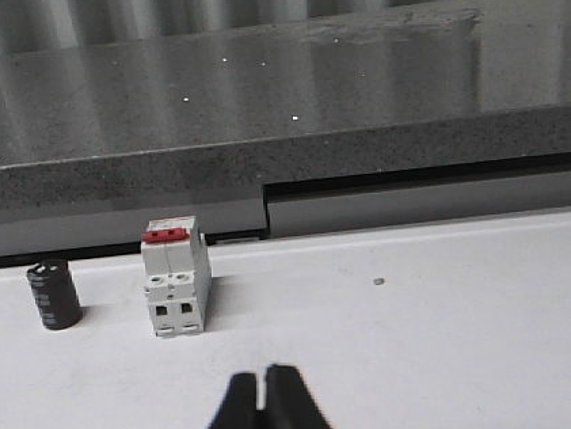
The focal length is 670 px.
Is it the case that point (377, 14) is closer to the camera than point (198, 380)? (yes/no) No
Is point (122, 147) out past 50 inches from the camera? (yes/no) No
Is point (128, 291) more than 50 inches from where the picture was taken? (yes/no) No
